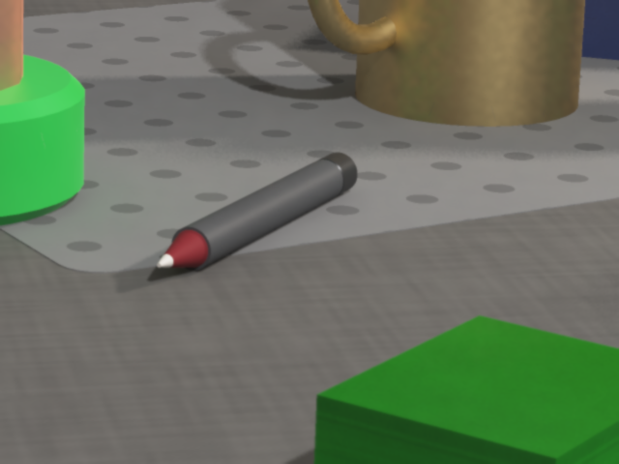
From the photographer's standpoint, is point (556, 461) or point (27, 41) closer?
point (556, 461)

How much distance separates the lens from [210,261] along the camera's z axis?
2.251ft

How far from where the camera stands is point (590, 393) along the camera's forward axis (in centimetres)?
52.0

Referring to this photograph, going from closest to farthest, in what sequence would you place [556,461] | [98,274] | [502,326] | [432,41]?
[556,461] → [502,326] → [98,274] → [432,41]

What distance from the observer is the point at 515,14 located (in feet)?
2.761

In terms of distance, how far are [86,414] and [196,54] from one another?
1.223ft

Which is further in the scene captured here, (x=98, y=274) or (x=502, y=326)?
(x=98, y=274)

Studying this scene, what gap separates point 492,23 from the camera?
0.841 meters

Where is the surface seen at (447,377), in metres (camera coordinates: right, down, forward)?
(0.028, 0.030, 0.526)

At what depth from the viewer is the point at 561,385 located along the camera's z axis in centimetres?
52.4

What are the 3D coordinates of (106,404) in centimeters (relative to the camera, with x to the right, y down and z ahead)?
(-4.7, 4.0, 58.9)

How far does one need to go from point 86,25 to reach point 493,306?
0.354m

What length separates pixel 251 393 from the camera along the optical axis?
59.9cm

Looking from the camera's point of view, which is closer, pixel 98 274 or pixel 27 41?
pixel 98 274

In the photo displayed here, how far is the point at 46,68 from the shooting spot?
0.757m

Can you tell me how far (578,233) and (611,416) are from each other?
23.1 centimetres

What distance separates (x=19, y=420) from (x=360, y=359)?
9.2 centimetres

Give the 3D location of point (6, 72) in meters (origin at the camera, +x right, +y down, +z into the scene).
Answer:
(-0.087, -0.046, 0.729)

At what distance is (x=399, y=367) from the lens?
53.1 centimetres

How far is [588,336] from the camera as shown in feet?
2.123

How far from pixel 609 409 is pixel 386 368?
1.91 inches

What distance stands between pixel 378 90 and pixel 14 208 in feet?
0.609

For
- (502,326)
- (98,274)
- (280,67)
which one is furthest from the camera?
(280,67)
